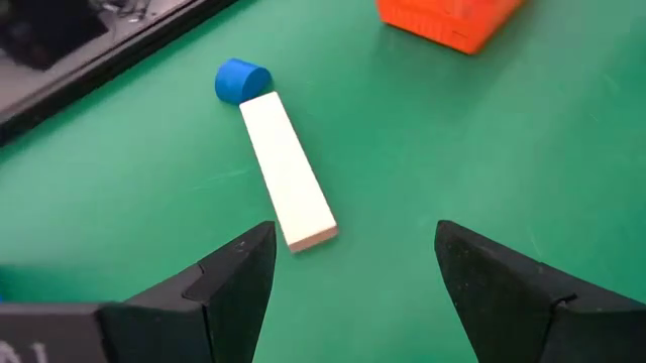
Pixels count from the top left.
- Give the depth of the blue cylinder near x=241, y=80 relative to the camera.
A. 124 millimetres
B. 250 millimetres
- B
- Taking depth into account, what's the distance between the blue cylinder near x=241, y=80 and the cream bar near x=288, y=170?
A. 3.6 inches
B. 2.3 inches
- A
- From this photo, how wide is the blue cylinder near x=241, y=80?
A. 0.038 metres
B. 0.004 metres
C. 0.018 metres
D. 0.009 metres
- A
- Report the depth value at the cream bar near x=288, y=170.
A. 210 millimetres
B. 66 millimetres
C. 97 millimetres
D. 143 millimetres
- A
